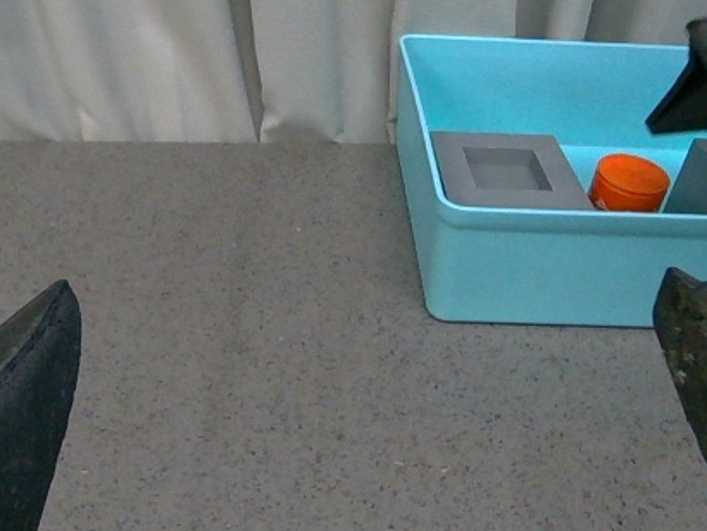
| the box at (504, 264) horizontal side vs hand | Right. |
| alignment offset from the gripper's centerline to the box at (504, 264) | 0.117 m right, then 0.189 m down. |
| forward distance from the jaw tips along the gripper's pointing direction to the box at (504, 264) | 0.250 m. |
